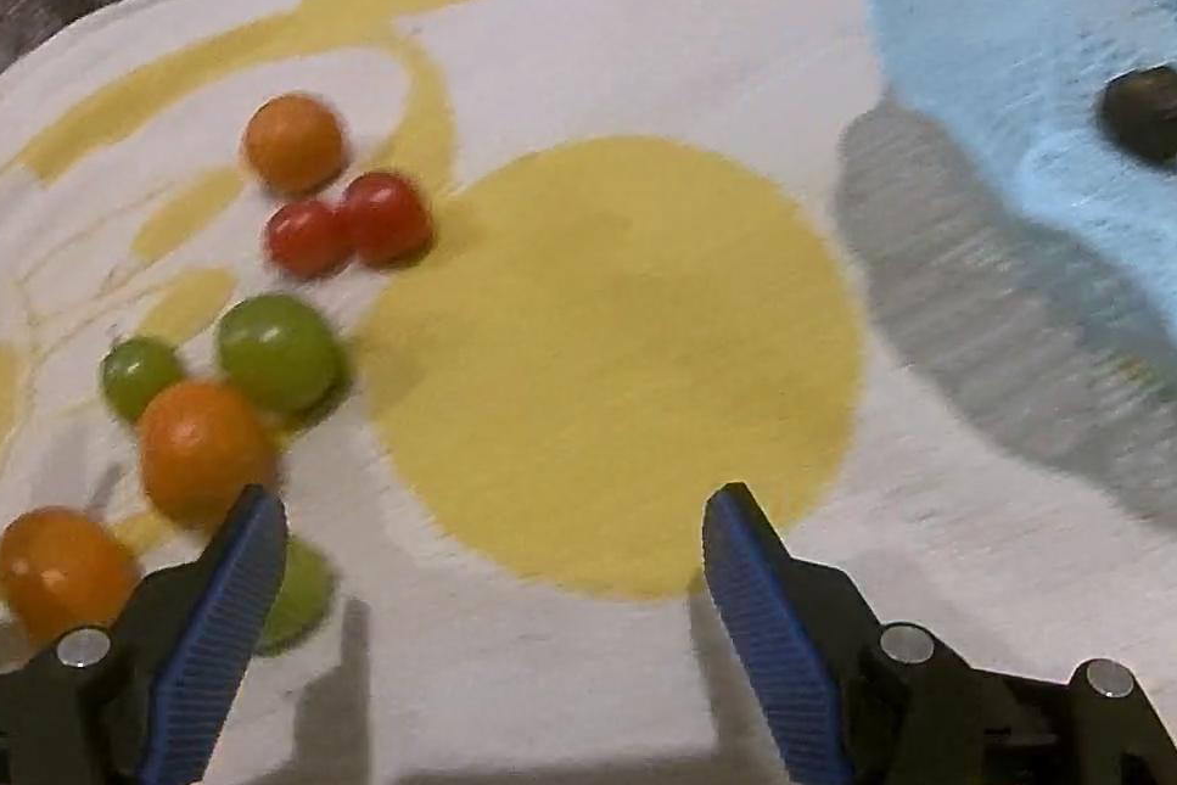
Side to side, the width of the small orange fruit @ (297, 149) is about 4 cm.
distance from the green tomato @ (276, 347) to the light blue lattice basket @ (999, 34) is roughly 25 cm
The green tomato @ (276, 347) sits 19 cm from the camera.
